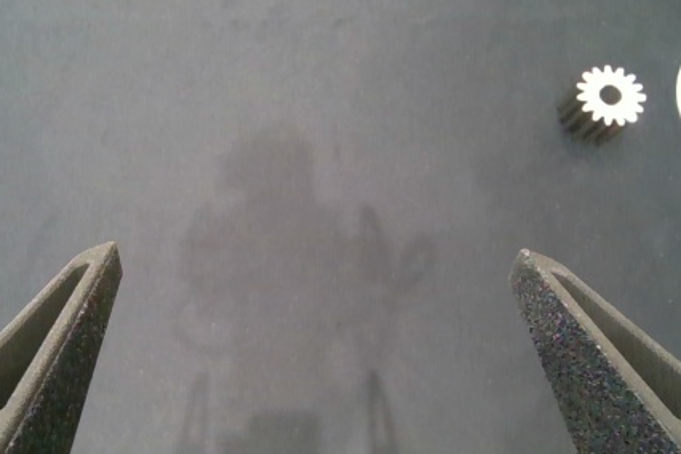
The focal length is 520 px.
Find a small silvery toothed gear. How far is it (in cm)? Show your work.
Location: (601, 107)
Opposite edges: (576, 86), (629, 124)
Apparent size = √((629 − 576)² + (124 − 86)²) = 65 px
Real size ≈ 4.0 cm
Distance from the camera = focal length × real size ÷ apparent size = 520 × 4.0 ÷ 65 = 32.0 cm
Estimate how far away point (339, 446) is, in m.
0.306
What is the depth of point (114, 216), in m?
0.337
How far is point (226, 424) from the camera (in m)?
0.309
